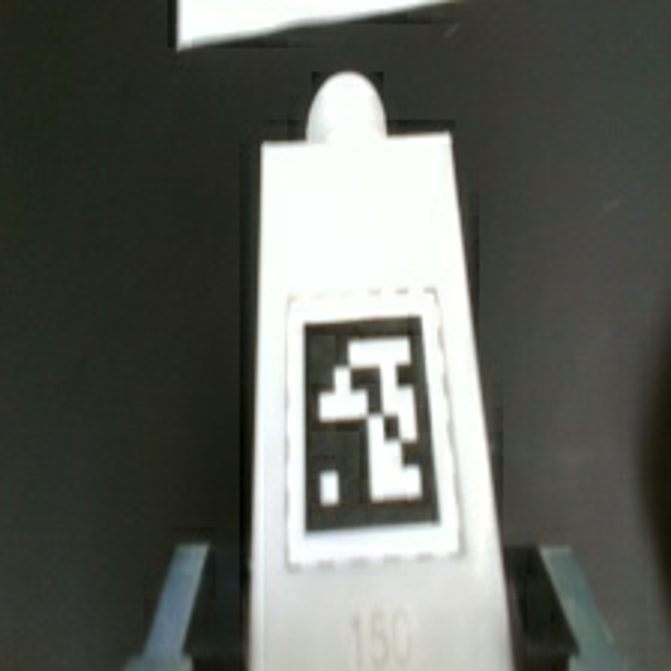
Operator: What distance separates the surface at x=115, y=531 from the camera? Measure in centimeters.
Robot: 13.9
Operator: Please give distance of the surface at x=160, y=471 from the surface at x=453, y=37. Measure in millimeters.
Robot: 147
